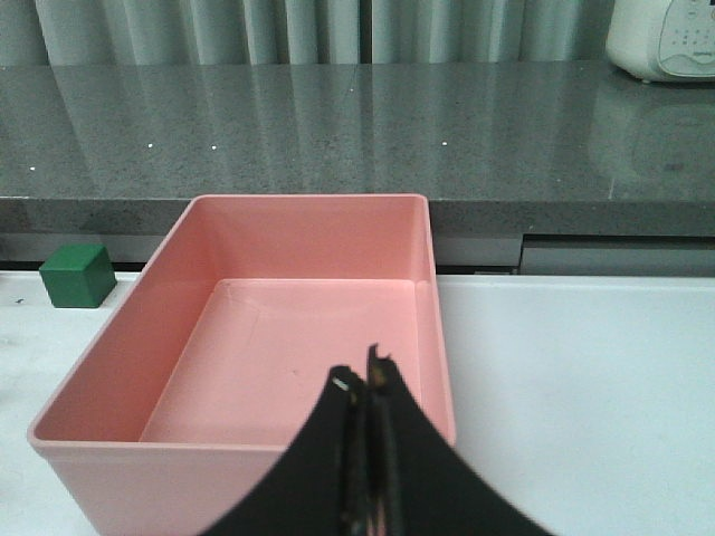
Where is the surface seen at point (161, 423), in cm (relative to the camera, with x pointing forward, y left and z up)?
(43.3, 15.0, -13.2)

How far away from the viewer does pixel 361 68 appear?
103.8cm

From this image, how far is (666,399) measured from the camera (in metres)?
0.449

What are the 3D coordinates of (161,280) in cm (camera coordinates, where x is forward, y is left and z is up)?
(46.6, 16.2, -2.2)

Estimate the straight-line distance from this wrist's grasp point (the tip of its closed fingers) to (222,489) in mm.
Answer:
238

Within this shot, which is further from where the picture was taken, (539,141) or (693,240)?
(539,141)

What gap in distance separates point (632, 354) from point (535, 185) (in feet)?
0.631

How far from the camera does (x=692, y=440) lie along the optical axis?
16.27 inches

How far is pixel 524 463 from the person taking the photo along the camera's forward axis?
1.313 ft

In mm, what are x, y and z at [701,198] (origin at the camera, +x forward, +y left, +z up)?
(548, -343, 56)

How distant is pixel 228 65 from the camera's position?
1.085m

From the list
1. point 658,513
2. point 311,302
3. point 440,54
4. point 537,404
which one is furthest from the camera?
point 440,54

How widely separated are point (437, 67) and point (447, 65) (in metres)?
0.028

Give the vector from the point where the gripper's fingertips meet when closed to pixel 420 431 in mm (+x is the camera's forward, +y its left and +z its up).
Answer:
(-31, -7, 5)

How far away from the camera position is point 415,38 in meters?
1.096

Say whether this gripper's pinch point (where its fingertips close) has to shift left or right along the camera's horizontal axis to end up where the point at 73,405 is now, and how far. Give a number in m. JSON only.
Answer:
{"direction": "left", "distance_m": 0.177}

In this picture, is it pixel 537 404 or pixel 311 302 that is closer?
pixel 537 404

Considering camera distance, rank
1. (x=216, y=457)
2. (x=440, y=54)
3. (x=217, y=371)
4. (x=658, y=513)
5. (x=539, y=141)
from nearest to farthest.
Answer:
1. (x=216, y=457)
2. (x=658, y=513)
3. (x=217, y=371)
4. (x=539, y=141)
5. (x=440, y=54)

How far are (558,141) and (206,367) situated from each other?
1.639 feet

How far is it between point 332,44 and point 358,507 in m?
1.132

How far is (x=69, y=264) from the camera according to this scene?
559 millimetres

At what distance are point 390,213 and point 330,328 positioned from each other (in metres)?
0.129

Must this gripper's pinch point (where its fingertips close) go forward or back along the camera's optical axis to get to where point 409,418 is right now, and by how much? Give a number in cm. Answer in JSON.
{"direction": "back", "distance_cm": 2.7}

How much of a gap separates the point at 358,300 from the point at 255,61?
2.435 feet

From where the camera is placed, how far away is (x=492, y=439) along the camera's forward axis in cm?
41.9

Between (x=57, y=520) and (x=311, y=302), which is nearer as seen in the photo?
(x=57, y=520)

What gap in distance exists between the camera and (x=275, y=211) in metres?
0.557
